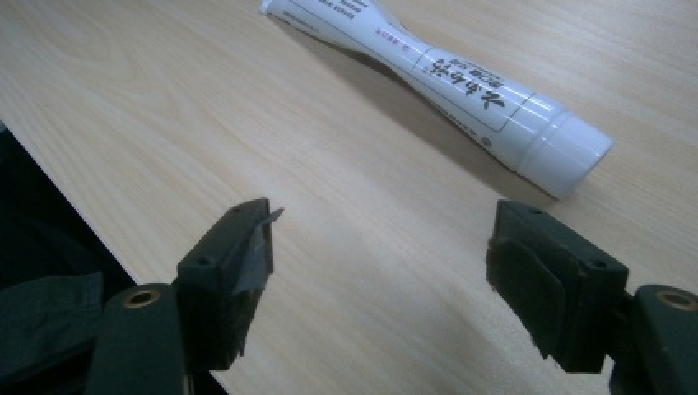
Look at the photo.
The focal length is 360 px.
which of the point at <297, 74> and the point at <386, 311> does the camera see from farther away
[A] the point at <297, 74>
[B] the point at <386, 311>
[A] the point at <297, 74>
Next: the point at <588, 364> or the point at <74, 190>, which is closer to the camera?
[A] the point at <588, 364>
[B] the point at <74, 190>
[A] the point at <588, 364>
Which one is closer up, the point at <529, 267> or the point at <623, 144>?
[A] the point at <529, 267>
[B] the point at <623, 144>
[A] the point at <529, 267>
